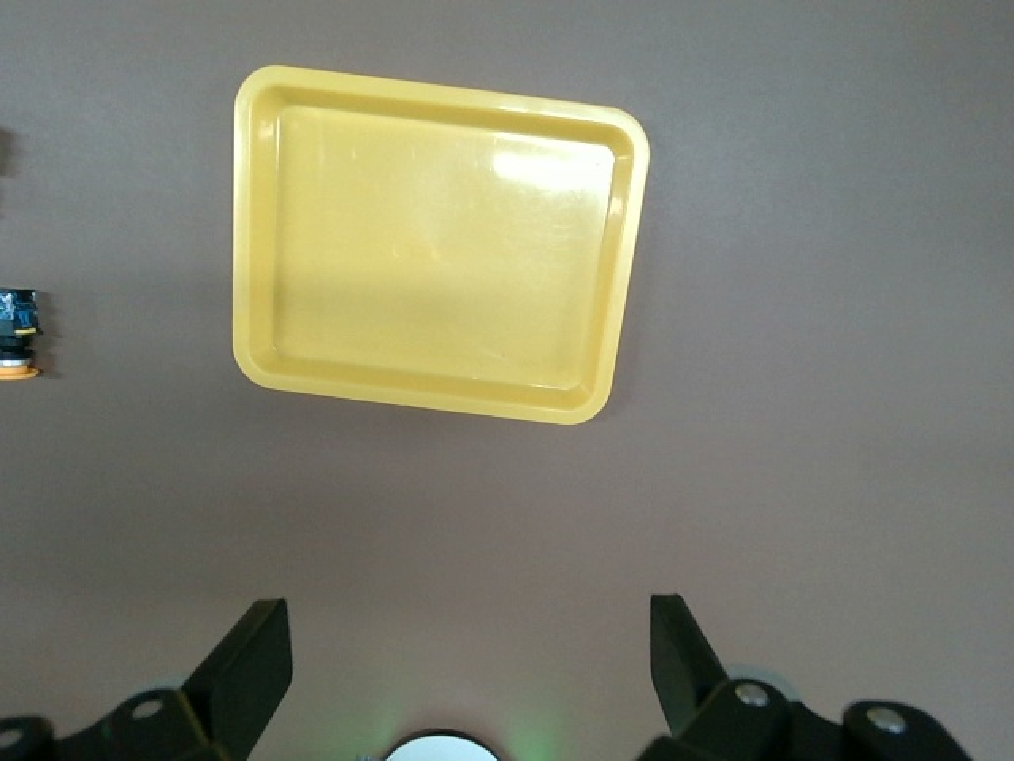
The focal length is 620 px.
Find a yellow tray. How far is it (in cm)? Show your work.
Position in the image: (434, 252)
Edge pixels: (236, 222), (629, 271)
Size in the image = √((629 - 236)² + (271 - 222)²) = 396 px
Real size ≈ 32.8 cm
Depth = focal length · real size / size in the image = 620 · 32.8 / 396 = 51.4 cm
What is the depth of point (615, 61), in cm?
48.6
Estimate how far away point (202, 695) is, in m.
0.113
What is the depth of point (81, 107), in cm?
50.9
